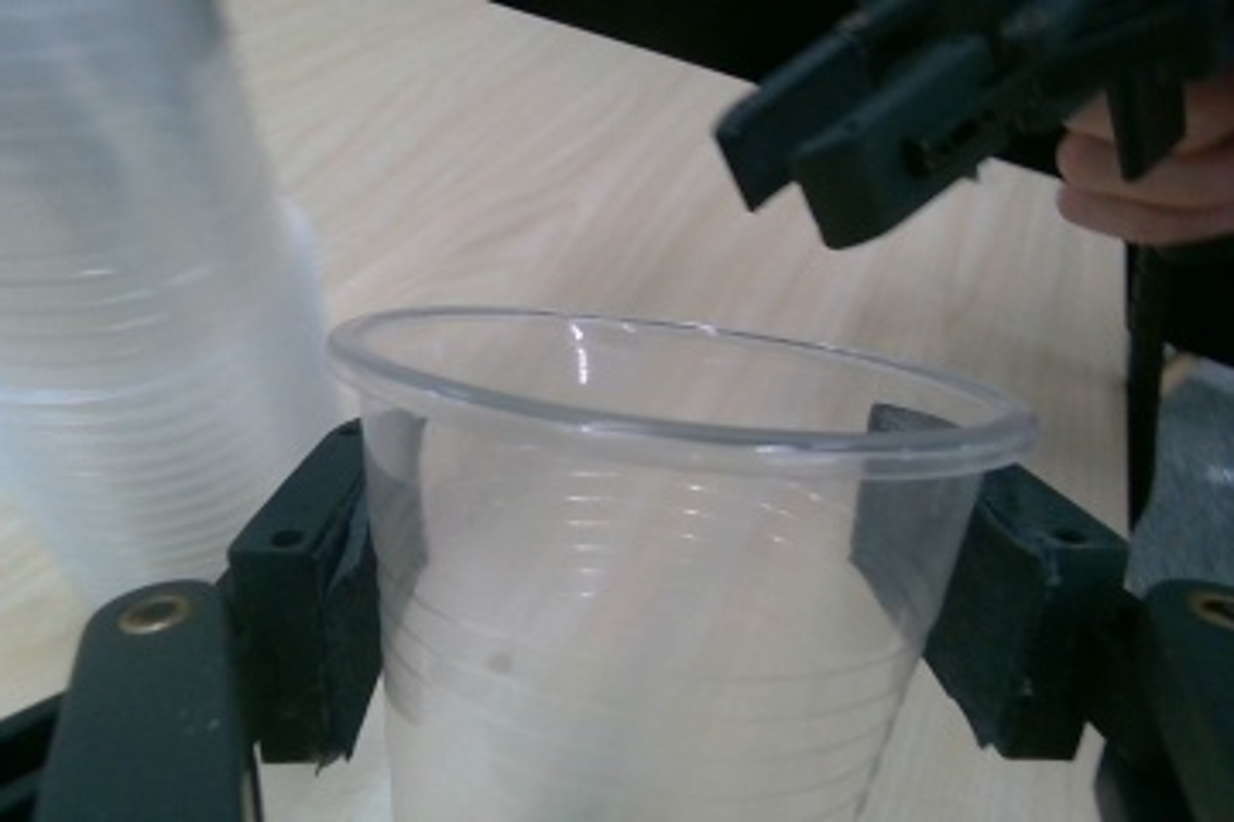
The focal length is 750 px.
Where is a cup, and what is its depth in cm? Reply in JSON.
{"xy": [666, 546], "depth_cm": 6.0}
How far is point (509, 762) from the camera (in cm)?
7.0
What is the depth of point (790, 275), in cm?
32.3
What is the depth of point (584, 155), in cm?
37.5
